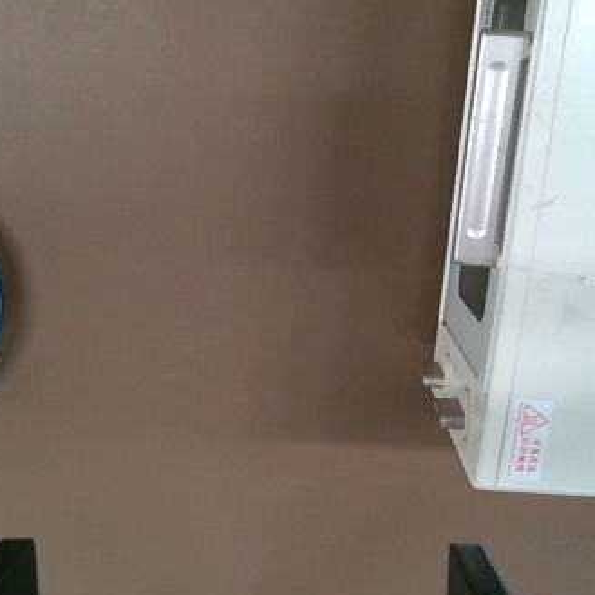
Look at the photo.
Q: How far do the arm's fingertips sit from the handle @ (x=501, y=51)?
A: 326 mm
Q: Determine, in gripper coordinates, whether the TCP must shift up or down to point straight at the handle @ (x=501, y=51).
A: up
